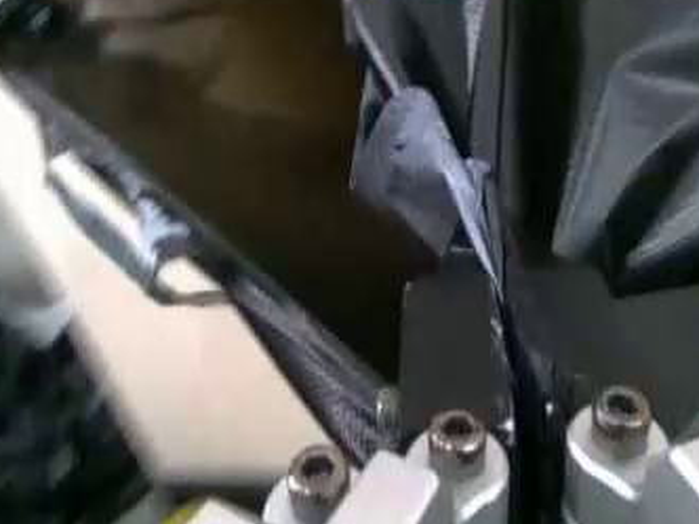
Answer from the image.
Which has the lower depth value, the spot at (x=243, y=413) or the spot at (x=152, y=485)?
the spot at (x=243, y=413)
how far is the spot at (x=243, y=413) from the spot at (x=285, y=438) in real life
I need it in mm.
about 45 mm
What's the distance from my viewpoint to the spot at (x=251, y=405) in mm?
about 674 mm
